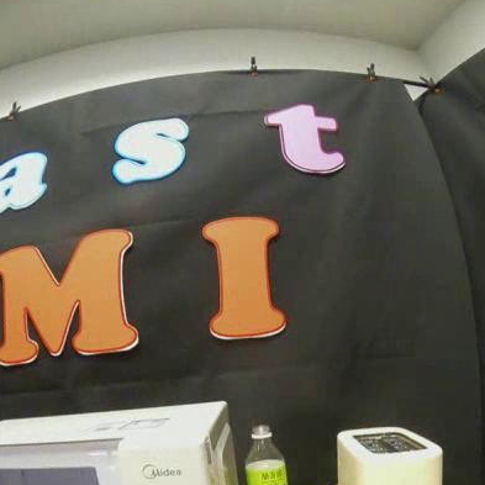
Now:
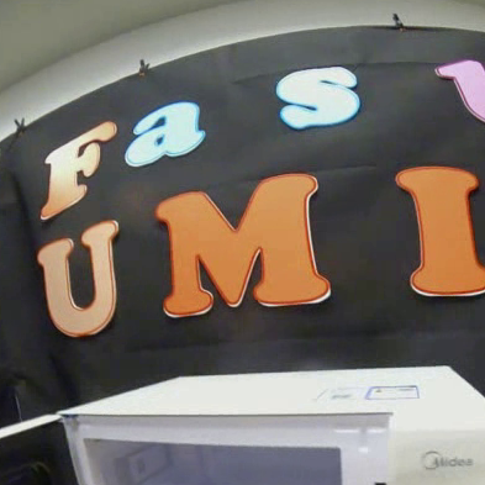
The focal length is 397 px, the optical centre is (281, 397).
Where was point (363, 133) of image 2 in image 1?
[181, 187]
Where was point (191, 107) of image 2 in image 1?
[41, 158]
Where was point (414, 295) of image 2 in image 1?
[213, 339]
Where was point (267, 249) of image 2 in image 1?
[84, 302]
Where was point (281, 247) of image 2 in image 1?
[97, 299]
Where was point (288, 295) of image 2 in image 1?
[101, 344]
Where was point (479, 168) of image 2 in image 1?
[283, 215]
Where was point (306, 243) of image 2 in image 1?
[119, 295]
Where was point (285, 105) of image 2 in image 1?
[119, 159]
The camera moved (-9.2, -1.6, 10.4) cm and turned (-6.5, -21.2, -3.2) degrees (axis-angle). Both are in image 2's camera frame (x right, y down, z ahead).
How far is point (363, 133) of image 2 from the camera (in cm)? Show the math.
In image 1: (181, 187)
Lens distortion: too large to triangulate
Depth by eye ≈ 68.0 cm
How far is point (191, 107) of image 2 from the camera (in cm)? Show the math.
In image 1: (41, 158)
Lens distortion: too large to triangulate
Depth by eye ≈ 71.5 cm
